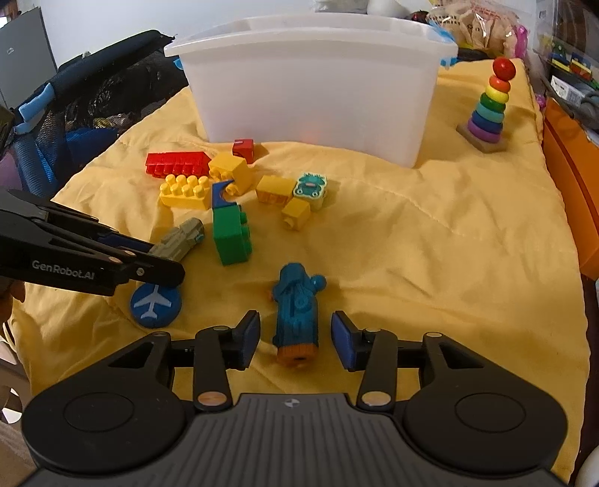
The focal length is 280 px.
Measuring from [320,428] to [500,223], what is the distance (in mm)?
235

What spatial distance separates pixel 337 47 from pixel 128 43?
57.2 centimetres

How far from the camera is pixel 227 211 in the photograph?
0.19m

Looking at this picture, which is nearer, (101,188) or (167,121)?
(101,188)

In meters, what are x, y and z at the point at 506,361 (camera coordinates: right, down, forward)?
(0.132, 0.068, 0.130)

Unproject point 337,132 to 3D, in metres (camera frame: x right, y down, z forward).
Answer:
(0.037, -0.112, 0.242)

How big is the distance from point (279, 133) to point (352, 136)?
0.238ft

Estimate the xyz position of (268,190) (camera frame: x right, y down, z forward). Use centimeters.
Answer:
(-2.3, -5.1, 22.3)

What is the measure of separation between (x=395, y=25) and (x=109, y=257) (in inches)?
14.45

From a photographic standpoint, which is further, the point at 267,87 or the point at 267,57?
the point at 267,87

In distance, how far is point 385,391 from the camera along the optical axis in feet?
0.20

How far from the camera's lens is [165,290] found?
0.17 m

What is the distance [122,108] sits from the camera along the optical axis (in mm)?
754

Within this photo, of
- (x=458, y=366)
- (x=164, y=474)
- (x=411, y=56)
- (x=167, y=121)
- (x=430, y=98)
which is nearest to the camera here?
(x=164, y=474)

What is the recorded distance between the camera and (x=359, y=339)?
9.8 cm

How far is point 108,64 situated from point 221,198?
1.631 ft

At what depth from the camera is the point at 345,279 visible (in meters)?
0.18

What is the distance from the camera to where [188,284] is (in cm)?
18.8

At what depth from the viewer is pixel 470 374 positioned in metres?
0.06

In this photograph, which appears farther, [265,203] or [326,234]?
[265,203]

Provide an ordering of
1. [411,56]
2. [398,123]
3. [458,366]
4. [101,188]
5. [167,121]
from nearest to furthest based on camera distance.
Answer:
[458,366] < [411,56] < [398,123] < [101,188] < [167,121]

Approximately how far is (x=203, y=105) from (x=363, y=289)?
0.24 meters

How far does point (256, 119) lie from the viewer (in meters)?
0.25
